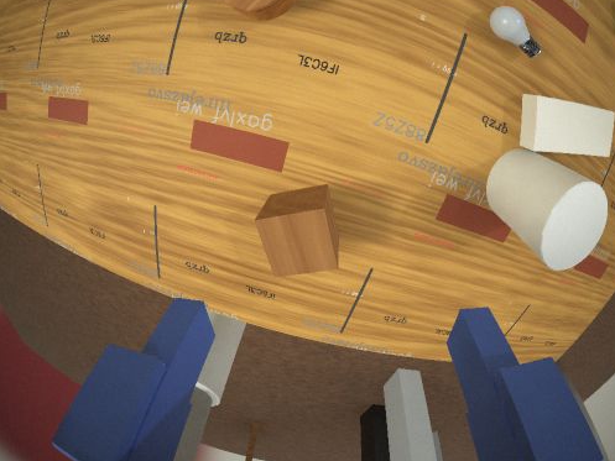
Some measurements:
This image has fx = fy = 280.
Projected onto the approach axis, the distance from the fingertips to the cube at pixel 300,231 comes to 7.5 centimetres.
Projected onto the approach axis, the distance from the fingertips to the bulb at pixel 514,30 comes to 9.2 centimetres.
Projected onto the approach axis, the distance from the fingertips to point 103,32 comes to 12.0 centimetres.
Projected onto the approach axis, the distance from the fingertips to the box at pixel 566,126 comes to 9.5 centimetres.
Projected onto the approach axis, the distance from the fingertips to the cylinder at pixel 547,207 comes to 4.2 centimetres.
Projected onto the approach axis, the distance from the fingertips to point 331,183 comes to 12.0 centimetres.
